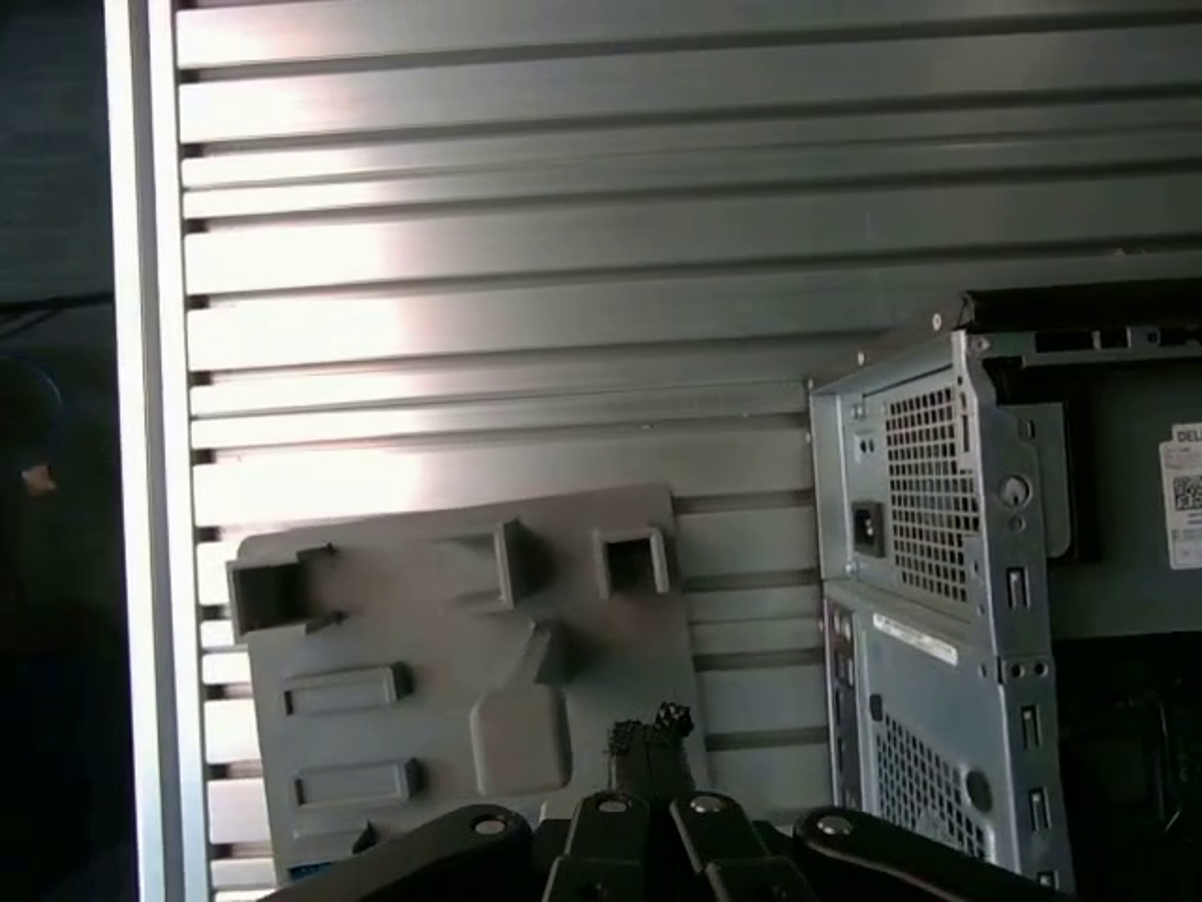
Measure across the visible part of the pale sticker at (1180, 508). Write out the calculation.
Actual size ≈ 3.7 cm
Edges: (1180, 442), (1180, 568)
Apparent size = 568 - 442 = 126 px
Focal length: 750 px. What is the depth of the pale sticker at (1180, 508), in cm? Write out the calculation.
Distance from the camera = focal length × actual size / apparent size = 750 × 3.7 / 126 = 22.0 cm
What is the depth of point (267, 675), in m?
0.365
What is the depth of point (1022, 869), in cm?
19.9
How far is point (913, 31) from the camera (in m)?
0.380
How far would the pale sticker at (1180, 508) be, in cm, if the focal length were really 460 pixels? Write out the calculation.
Distance from the camera = focal length × actual size / apparent size = 460 × 3.7 / 126 = 13.5 cm
